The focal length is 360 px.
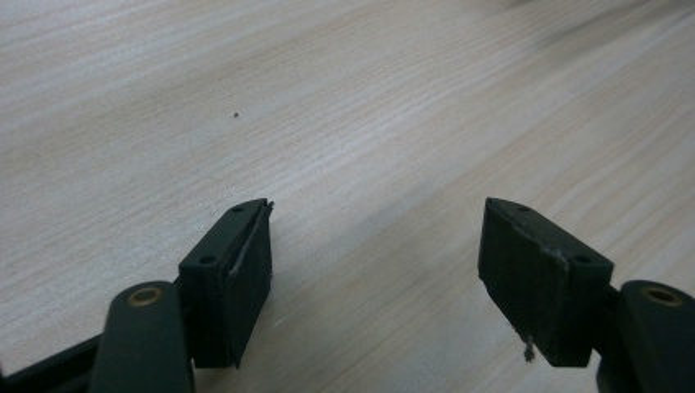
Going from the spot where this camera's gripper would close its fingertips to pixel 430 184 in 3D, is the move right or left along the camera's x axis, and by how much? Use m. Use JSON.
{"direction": "right", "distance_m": 0.021}

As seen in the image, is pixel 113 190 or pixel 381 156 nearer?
pixel 113 190

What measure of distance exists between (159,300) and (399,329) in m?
0.075

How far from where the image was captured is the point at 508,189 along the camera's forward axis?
0.139 meters

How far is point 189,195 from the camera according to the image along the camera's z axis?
113 millimetres

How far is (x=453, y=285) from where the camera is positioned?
12.2 cm

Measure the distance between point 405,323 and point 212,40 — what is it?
122 mm

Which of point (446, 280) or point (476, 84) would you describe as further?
point (476, 84)

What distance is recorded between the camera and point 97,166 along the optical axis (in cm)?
10.9

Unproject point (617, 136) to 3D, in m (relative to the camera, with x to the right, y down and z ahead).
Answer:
(0.122, -0.027, 0.160)

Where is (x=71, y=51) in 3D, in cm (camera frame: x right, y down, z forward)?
(-9.3, -4.9, 11.8)

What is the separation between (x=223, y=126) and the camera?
122mm

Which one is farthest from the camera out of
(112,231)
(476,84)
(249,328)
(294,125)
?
(476,84)

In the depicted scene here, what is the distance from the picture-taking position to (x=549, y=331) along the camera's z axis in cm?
6.8

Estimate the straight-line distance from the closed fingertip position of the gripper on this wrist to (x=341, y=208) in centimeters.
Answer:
1.5

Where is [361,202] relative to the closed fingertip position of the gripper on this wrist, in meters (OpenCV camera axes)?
(-0.005, -0.006, 0.011)

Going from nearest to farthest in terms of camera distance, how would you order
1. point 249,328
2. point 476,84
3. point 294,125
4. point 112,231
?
1. point 249,328
2. point 112,231
3. point 294,125
4. point 476,84

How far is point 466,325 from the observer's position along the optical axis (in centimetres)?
11.9

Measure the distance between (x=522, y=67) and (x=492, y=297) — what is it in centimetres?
11.7

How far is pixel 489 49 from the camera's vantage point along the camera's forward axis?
15.9cm

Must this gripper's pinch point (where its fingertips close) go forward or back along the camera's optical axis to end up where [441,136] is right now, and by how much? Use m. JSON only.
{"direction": "forward", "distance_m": 0.026}

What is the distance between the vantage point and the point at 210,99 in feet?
0.406

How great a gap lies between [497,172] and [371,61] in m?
0.067

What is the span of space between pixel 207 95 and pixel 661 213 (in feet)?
0.626

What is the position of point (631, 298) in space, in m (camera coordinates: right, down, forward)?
(0.049, 0.017, 0.060)

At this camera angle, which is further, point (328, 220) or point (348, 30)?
point (348, 30)

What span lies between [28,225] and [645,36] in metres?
0.277
